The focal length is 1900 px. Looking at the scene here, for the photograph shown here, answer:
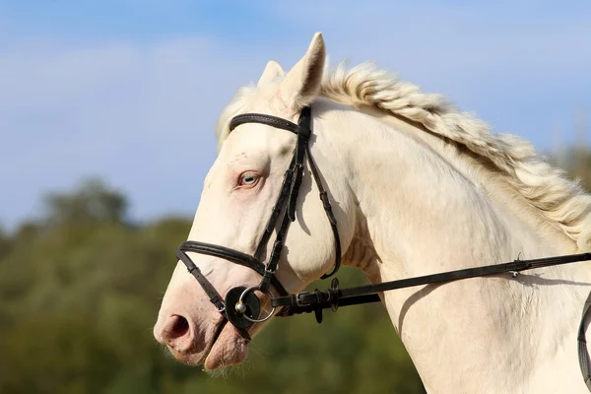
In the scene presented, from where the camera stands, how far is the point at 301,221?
10.4 metres

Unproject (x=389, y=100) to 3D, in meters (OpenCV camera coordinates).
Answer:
(0.55, -0.56, 11.03)

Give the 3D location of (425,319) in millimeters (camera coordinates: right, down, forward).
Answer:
(696, 659, 10219)

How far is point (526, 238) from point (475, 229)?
13.9 inches

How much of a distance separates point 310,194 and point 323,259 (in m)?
0.37

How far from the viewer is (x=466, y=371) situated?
32.5 ft

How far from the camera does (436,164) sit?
1062cm

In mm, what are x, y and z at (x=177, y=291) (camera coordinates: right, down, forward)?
(-637, 509, 10289)

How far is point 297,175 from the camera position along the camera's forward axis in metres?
10.4

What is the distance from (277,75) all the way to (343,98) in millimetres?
834

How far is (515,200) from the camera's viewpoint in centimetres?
1073

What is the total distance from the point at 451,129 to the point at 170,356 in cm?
210

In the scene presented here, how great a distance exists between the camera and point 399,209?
10516 millimetres

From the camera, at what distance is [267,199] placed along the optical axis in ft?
34.2

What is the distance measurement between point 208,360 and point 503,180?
1.99 m

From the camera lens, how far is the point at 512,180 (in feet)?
35.1

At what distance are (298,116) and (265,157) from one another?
15.5 inches

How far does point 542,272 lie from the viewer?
33.6 ft
